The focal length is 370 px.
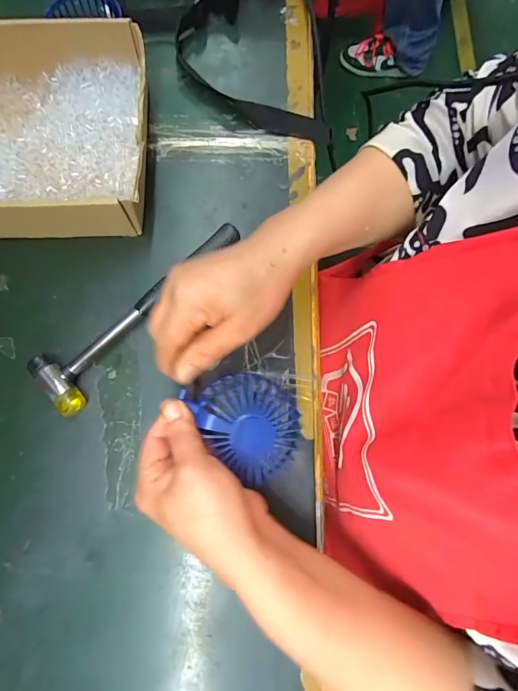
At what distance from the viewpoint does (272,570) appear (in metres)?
0.247

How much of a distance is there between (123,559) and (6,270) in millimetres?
295

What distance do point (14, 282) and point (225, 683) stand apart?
0.401m

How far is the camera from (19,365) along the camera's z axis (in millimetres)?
338

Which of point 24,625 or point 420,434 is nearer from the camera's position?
point 420,434

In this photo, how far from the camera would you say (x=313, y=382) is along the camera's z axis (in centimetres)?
36.1

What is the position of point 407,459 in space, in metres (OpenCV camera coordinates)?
(0.086, 0.066, 0.236)

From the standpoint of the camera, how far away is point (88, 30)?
1.107 feet

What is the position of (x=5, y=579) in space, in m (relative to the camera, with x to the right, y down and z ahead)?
(-0.216, 0.197, 0.307)

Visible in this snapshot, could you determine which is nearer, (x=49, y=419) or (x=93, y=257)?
(x=49, y=419)

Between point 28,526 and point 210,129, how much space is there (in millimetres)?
430

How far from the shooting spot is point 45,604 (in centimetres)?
30.8

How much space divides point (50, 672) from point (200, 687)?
122 mm

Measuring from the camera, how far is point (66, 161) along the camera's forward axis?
0.361 m

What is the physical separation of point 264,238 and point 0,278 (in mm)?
277

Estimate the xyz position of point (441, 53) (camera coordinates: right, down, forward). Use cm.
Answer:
(55.2, -89.8, 116.1)

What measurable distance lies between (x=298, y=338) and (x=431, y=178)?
17.0 centimetres

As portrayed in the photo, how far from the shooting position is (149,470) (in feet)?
0.880

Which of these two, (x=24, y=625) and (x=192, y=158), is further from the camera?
(x=192, y=158)

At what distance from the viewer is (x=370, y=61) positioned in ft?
3.842

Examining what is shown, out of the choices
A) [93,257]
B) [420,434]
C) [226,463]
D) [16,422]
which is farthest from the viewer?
[93,257]

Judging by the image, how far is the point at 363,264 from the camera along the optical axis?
0.442 metres

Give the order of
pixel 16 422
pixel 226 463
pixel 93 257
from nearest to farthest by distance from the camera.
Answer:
pixel 226 463, pixel 16 422, pixel 93 257
